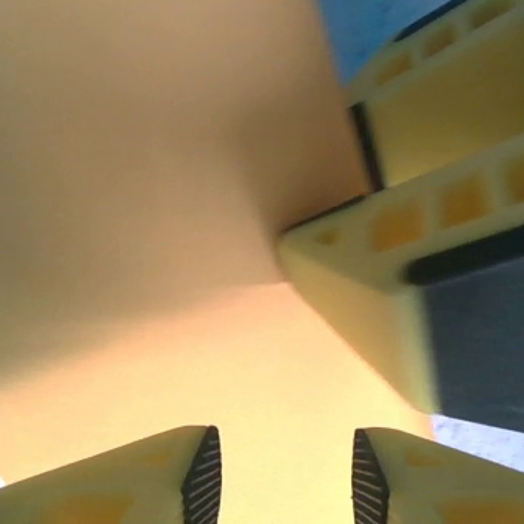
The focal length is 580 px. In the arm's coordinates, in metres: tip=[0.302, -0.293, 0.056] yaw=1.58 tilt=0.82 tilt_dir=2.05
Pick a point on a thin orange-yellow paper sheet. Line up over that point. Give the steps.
Thin orange-yellow paper sheet: at (75, 112)
Where the gripper would land: (172, 394)
Error right in the image ~ -0.018 m
Error up in the image ~ 0.055 m
Image right, in the arm's axes = (cos(yaw), sin(yaw)) = (cos(1.58), sin(1.58)) = (-0.009, 1.000)
Image up, in the arm's axes = (-sin(yaw), cos(yaw)) = (-1.000, -0.009)
Move = error right * image right + error up * image up = -0.018 * (-0.009, 1.000) + 0.055 * (-1.000, -0.009) = (-0.055, -0.018) m
Goal = tip + move = (0.302, -0.293) + (-0.055, -0.018) = (0.247, -0.311) m
Length of the move = sqrt((-0.055)**2 + (-0.018)**2) = 0.058 m
Lined up to begin with (within 0.02 m)? 0.058 >= 0.02, so no
